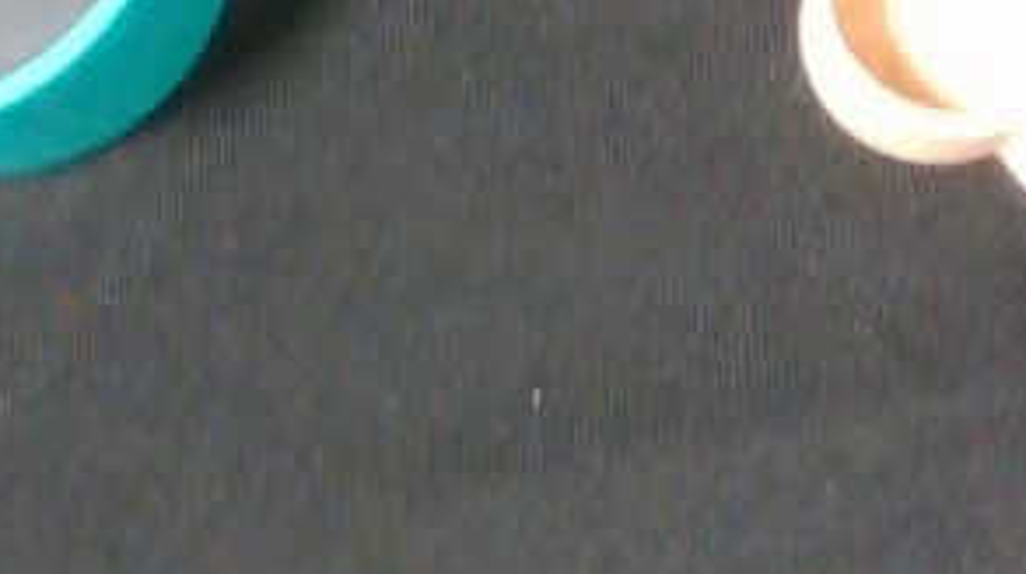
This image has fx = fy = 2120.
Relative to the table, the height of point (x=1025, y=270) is 0.00 m.
